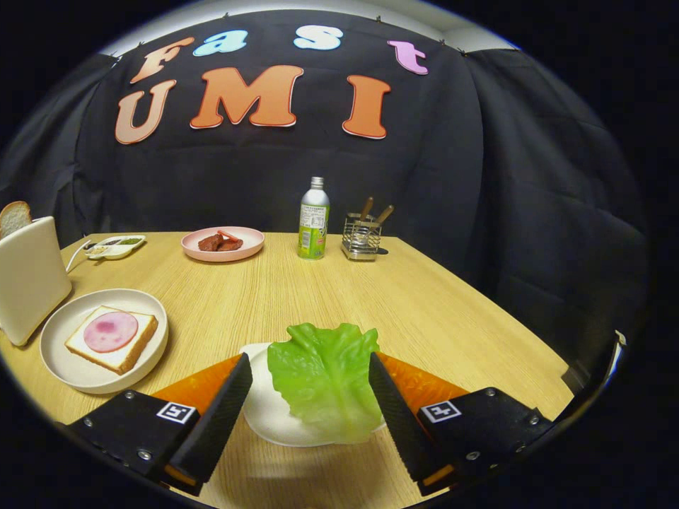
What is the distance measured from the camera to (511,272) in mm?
618

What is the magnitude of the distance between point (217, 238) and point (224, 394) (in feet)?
1.517

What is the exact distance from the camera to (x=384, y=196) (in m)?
0.782

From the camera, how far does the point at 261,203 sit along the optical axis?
719mm

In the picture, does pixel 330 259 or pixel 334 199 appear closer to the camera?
pixel 330 259

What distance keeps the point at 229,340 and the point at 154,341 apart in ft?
0.296

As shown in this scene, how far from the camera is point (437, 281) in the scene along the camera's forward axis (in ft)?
1.539

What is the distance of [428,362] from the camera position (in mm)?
233

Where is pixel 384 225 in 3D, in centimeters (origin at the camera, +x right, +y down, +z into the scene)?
(16.4, -12.2, 82.5)

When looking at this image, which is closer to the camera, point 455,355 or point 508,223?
point 455,355

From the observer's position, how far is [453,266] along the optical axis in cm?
79.7

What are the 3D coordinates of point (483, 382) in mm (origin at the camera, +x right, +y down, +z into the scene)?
(177, 165, 192)

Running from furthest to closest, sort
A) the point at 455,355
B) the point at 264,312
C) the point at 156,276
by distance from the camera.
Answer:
the point at 156,276 → the point at 264,312 → the point at 455,355

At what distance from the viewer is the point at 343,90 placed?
0.592 meters

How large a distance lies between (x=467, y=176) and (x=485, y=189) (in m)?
0.091

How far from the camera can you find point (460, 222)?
746 millimetres

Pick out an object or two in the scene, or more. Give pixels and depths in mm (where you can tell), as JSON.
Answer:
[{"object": "bread slice", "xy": [13, 217]}, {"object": "bench", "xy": [455, 318], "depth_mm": 333}, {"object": "toaster", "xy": [24, 278]}, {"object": "white plate", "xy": [267, 417]}, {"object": "lettuce leaf", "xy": [325, 378]}, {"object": "bottle", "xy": [314, 218], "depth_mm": 472}]

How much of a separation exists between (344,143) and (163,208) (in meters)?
0.689
